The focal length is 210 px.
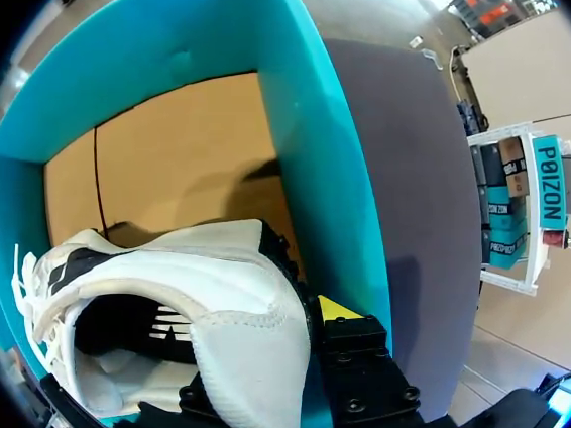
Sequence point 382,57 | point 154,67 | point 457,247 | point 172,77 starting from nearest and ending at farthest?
1. point 154,67
2. point 172,77
3. point 382,57
4. point 457,247

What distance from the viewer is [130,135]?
0.17 meters

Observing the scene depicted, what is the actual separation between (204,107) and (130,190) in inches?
4.49

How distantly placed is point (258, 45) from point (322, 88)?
0.452 feet

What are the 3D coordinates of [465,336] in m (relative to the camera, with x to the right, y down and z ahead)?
(0.362, 0.251, 0.258)

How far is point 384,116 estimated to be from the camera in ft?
0.72

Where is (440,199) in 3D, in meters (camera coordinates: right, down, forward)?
(0.210, -0.021, 0.234)

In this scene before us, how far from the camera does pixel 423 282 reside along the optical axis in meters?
0.23

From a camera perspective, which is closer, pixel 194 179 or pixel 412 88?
pixel 194 179

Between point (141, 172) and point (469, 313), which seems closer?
point (141, 172)

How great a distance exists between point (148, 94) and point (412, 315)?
42.7cm

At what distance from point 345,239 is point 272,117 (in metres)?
0.13

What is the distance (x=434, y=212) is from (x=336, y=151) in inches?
9.49

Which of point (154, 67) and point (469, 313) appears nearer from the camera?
point (154, 67)

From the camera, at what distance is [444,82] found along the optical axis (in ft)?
0.78

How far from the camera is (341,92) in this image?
0.07 metres

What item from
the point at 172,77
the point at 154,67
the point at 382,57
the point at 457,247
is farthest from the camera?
the point at 457,247

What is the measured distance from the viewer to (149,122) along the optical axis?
178mm

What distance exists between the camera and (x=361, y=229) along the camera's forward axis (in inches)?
2.78

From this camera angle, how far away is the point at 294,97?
0.10 m

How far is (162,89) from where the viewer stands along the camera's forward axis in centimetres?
17.1

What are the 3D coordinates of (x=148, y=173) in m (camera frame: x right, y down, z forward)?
(-0.139, -0.042, 0.181)

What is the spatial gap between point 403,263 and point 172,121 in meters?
0.31
